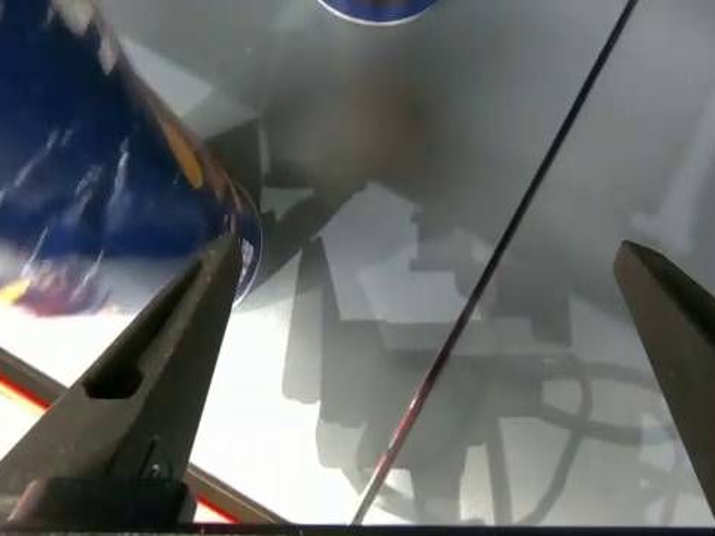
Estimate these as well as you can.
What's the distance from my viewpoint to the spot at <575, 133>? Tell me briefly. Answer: From the lens, the spot at <575, 133> is about 21.1 cm away.
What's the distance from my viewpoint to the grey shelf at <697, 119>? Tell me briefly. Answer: From the lens, the grey shelf at <697, 119> is about 21.4 cm away.
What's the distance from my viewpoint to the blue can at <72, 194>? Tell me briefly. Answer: From the lens, the blue can at <72, 194> is about 8.5 cm away.
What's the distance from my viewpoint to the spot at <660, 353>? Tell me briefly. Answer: From the lens, the spot at <660, 353> is about 9.8 cm away.
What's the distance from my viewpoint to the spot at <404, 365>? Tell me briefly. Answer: From the lens, the spot at <404, 365> is about 18.5 cm away.
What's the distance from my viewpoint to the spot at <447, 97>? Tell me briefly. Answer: From the lens, the spot at <447, 97> is about 21.4 cm away.
